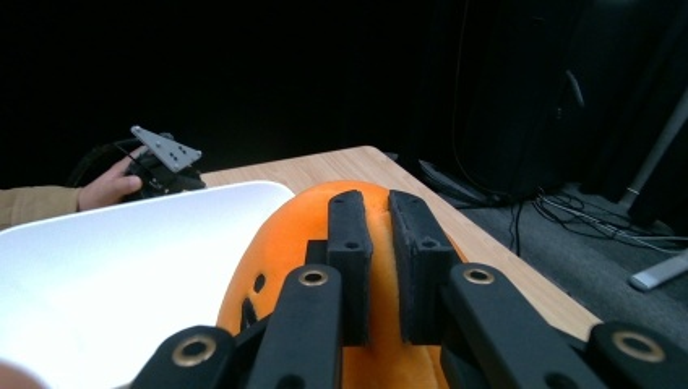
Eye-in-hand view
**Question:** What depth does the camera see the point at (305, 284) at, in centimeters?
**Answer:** 6.7 centimeters

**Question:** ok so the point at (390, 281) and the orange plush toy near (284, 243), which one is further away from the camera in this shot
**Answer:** the orange plush toy near (284, 243)

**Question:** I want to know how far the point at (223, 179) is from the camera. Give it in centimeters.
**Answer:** 64.7 centimeters

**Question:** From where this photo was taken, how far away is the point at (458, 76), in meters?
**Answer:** 1.664 meters

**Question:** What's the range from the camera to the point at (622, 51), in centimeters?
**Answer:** 156.5 centimeters

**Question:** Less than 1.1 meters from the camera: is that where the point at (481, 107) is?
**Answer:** no

